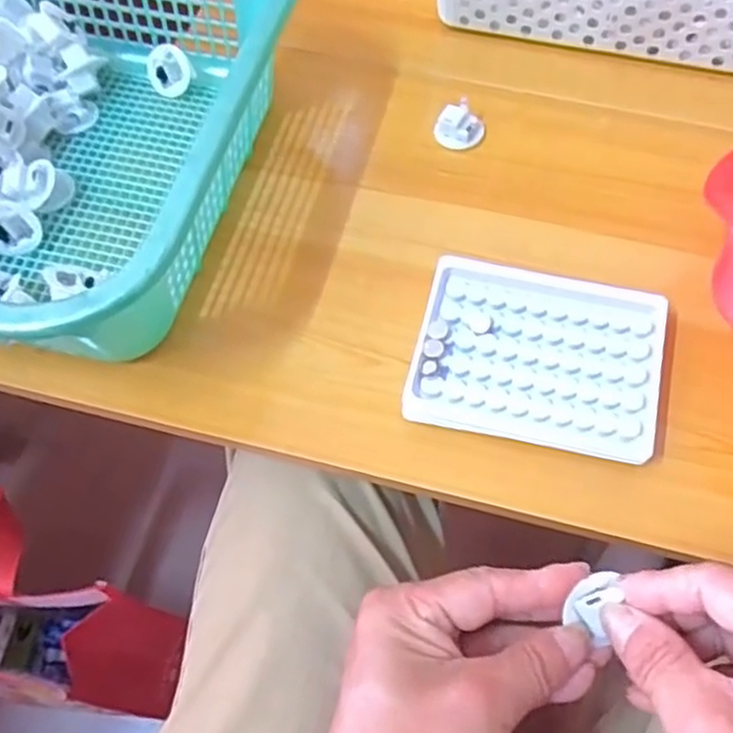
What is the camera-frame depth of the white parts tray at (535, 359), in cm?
40.4
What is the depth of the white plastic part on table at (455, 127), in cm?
48.5
